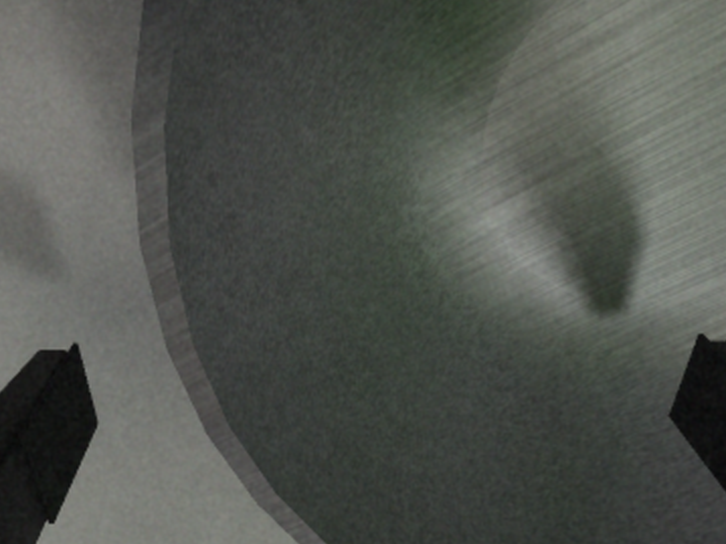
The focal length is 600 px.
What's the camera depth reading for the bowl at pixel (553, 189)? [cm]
9.9 centimetres.
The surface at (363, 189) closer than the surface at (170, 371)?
Yes.
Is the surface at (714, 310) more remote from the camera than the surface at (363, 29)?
Yes.
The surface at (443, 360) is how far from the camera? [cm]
10.3 centimetres.
